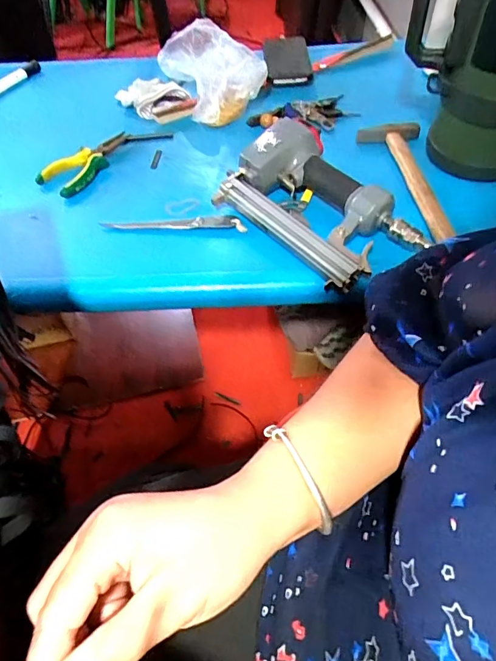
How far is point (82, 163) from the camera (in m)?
0.630
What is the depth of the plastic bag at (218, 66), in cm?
70.7
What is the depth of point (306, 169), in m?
0.496
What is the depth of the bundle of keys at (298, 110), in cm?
68.4
